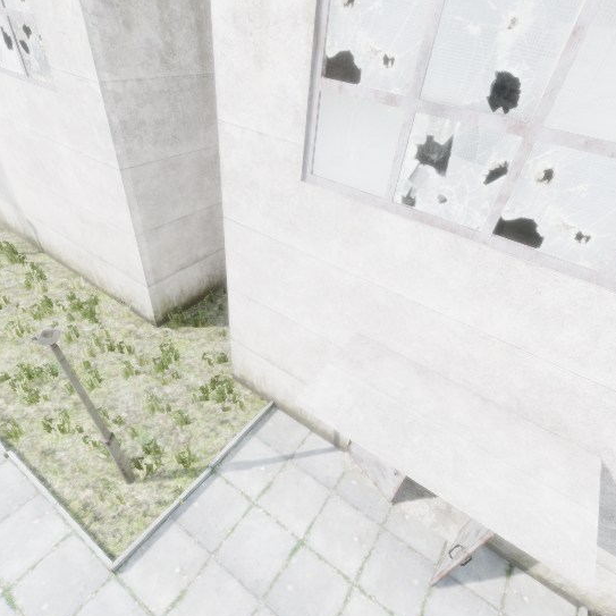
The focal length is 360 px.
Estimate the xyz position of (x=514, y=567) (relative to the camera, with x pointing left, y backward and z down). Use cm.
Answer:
(-339, -578, 427)

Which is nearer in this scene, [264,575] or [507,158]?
[264,575]

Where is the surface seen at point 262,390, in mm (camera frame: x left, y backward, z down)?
(976, -7735, 1803)

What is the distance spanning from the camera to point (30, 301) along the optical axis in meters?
9.57

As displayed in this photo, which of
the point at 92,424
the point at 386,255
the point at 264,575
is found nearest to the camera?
the point at 386,255

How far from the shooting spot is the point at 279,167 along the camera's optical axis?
4712 mm

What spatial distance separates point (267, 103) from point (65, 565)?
7.02 metres

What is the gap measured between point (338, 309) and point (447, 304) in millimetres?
1577

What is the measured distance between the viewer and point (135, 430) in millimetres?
7007

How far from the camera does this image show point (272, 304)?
6122 millimetres

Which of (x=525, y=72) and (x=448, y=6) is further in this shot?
(x=525, y=72)

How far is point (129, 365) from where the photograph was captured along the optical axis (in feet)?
26.3

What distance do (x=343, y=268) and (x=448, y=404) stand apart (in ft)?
7.17

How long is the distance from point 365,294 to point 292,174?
1.81 m

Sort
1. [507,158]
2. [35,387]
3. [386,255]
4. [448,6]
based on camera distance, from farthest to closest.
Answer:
[507,158] > [448,6] > [35,387] > [386,255]

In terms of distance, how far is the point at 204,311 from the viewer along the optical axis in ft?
32.6

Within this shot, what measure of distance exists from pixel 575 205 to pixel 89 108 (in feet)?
51.0

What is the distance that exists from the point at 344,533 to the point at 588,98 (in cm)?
1814

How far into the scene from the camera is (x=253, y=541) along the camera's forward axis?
18.7 feet

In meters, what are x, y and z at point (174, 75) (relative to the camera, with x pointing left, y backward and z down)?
(2.49, -6.93, -4.30)

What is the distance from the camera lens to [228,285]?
658 centimetres

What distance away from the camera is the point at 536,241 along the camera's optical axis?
1524 cm

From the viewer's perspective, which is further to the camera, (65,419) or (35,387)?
(35,387)
